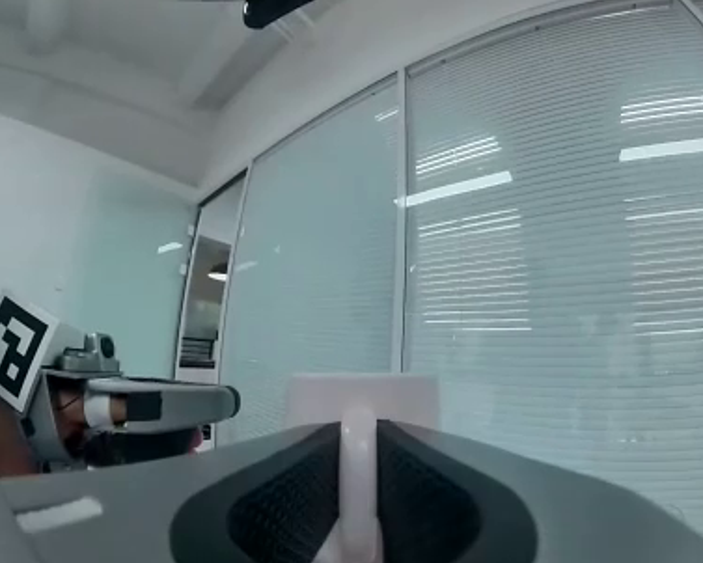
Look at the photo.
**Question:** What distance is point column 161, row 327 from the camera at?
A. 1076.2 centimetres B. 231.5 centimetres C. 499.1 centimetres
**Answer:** B.

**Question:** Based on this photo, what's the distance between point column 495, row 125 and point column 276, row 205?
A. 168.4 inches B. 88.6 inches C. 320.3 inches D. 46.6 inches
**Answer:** D.

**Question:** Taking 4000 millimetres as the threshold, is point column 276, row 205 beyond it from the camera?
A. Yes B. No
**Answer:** B.

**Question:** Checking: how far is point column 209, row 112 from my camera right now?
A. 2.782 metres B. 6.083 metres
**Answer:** A.

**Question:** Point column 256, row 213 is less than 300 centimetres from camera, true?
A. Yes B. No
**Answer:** A.

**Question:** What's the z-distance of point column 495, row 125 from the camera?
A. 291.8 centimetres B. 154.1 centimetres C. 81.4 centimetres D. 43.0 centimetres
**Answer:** C.

